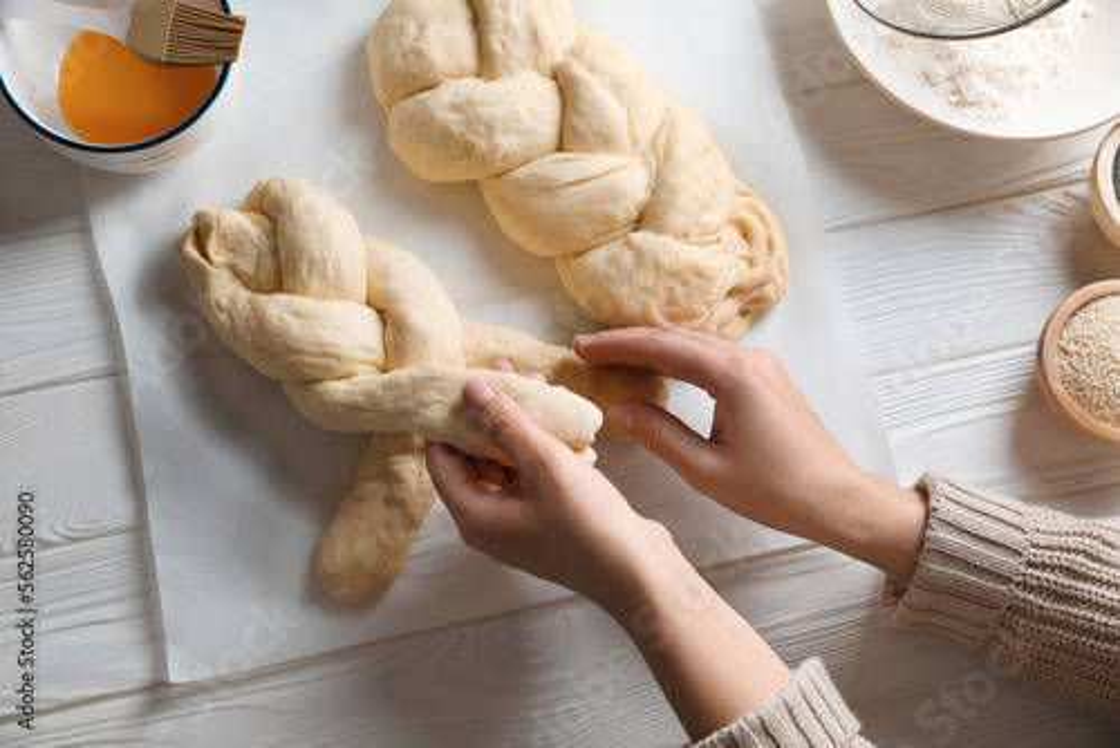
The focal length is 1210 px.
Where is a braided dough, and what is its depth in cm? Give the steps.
Pixel: (377, 361)
Endpoints: (198, 213), (588, 451)
Size in the image = √((588 − 198)² + (451 − 213)²) = 457 px
Physical size ≈ 22.8 cm
Distance = focal length × physical size ÷ size in the image = 1210 × 22.8 ÷ 457 = 60.4 cm
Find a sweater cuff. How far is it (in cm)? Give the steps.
Pixel: (959, 567)
Endpoints: (932, 639), (988, 493)
Size in the image = √((988 − 932)² + (639 − 493)²) = 156 px
Physical size ≈ 7.9 cm
Distance = focal length × physical size ÷ size in the image = 1210 × 7.9 ÷ 156 = 61.3 cm
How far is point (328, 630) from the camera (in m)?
0.626
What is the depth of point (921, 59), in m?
0.655
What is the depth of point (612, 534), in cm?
55.0
